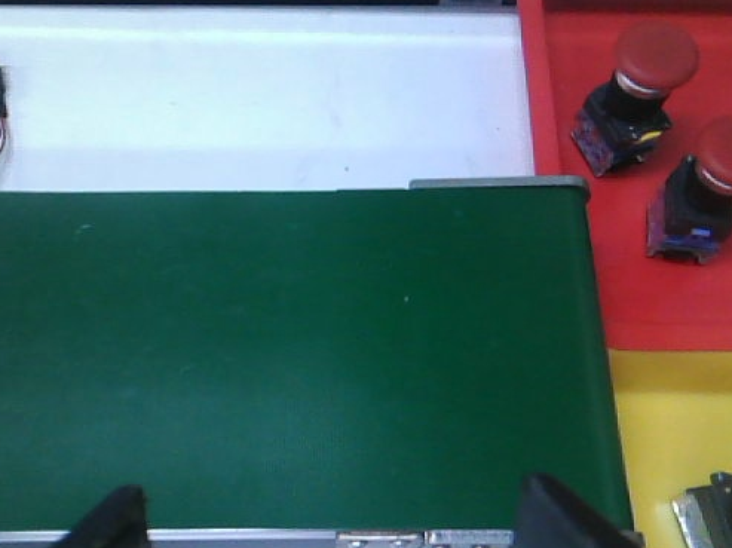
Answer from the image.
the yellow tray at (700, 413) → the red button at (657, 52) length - 169 millimeters
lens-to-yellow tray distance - 351 millimeters
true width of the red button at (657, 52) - 37 millimeters
